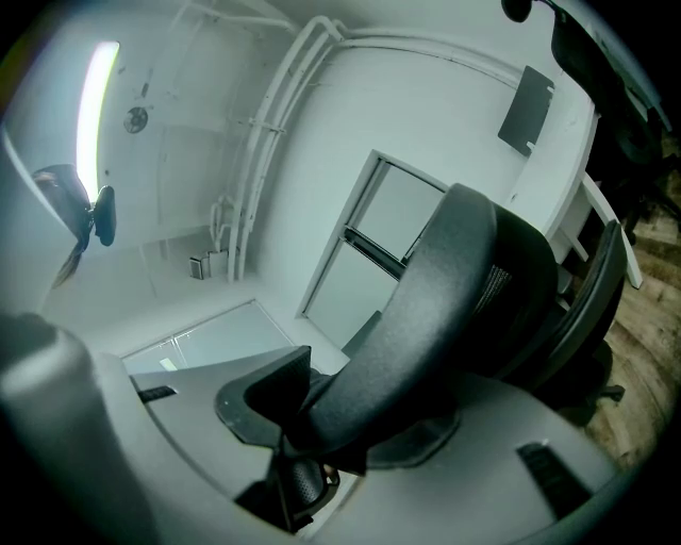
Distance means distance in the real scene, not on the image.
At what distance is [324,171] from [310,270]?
1.00 m

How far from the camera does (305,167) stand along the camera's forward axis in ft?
4.66

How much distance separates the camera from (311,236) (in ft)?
5.25

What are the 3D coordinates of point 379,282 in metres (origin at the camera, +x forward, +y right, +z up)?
(1.483, 0.371, -0.117)

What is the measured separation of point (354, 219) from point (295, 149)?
99.5 centimetres

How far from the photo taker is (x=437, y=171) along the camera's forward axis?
0.88 metres

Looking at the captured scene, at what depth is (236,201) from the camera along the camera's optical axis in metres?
1.46

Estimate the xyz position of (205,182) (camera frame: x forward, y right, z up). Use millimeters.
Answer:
(1563, -1714, 1123)

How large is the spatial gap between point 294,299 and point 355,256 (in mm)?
1023

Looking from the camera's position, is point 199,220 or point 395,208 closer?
point 395,208

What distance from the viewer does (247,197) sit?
62.22 inches

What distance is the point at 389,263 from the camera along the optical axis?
56.52 inches

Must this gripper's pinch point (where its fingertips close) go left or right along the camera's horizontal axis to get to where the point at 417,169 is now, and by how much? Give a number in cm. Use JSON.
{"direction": "right", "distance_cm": 55.2}

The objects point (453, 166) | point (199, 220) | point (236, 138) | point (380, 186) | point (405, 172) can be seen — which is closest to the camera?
point (453, 166)

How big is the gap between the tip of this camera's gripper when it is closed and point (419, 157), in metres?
1.28

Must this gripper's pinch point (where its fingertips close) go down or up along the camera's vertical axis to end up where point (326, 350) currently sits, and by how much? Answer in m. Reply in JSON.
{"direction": "down", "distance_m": 0.980}

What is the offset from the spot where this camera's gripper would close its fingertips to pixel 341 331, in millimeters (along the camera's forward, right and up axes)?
(1808, 23, -705)

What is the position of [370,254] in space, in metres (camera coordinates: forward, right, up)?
(1.517, 0.296, 0.145)

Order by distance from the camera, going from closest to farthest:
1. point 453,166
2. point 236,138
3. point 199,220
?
point 453,166 → point 236,138 → point 199,220

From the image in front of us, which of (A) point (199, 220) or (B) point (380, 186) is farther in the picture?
(A) point (199, 220)

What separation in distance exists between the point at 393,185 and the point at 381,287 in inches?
35.99

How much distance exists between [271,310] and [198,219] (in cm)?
169.0

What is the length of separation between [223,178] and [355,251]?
1965mm

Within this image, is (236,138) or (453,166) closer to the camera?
(453,166)

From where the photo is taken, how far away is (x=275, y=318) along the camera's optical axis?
78.90 inches

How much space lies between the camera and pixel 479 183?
2.492 ft

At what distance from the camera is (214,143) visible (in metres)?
1.30
